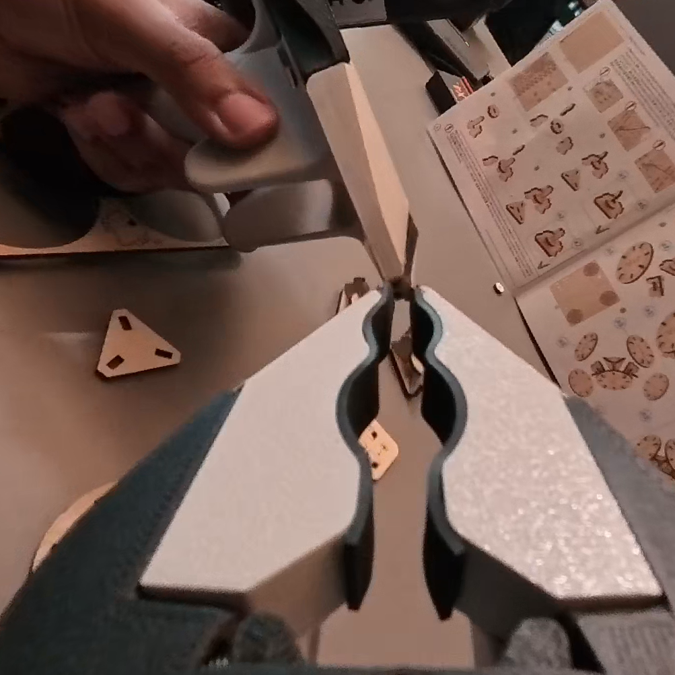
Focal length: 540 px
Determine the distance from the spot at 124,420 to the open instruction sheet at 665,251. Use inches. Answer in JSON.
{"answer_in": 13.2}
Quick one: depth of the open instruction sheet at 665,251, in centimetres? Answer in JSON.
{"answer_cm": 33.6}
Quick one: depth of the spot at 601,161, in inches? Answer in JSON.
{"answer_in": 14.7}
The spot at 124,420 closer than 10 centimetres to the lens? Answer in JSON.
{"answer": false}
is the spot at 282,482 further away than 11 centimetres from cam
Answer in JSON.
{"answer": false}
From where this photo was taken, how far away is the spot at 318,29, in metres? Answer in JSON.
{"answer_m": 0.158}
